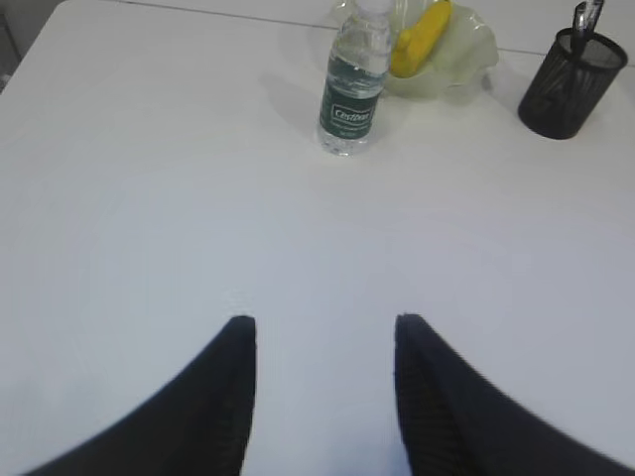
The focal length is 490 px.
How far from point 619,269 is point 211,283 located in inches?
15.57

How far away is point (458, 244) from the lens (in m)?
0.48

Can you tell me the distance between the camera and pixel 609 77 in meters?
0.55

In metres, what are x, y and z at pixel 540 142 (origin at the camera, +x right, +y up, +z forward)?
(0.270, 0.097, 0.597)

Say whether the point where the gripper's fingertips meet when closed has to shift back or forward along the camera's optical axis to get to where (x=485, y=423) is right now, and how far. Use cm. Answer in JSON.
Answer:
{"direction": "back", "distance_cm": 4.7}

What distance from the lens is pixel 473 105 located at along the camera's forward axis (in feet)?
2.06

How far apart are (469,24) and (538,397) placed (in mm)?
489

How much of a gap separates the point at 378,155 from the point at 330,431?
0.30m

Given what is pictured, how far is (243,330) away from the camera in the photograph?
0.353 ft

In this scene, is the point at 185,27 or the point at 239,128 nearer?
the point at 239,128

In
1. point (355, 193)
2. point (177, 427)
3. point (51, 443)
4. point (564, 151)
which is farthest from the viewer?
point (564, 151)

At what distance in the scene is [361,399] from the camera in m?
0.37

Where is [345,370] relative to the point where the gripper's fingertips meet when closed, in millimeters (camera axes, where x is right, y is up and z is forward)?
(20, -84, 261)

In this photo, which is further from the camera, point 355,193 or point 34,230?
point 355,193

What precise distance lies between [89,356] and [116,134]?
0.789ft

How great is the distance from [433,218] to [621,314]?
7.47 inches

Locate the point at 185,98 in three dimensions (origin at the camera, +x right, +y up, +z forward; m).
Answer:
(-0.150, 0.140, 0.555)

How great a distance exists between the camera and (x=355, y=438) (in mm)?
351

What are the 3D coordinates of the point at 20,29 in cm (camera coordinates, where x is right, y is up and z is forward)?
(-82.4, 53.4, 136.2)

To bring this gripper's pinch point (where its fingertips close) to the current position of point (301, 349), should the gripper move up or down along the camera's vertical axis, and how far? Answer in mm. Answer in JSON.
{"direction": "down", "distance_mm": 70}

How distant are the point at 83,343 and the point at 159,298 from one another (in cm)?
6.2

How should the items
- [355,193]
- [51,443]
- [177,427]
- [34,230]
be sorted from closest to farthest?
[177,427]
[51,443]
[34,230]
[355,193]

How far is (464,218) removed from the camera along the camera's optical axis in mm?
500

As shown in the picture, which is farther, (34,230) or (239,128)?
(239,128)

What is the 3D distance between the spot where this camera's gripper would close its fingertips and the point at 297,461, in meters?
0.25

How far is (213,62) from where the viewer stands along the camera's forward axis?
23.78 inches

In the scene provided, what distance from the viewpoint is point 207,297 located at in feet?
1.33
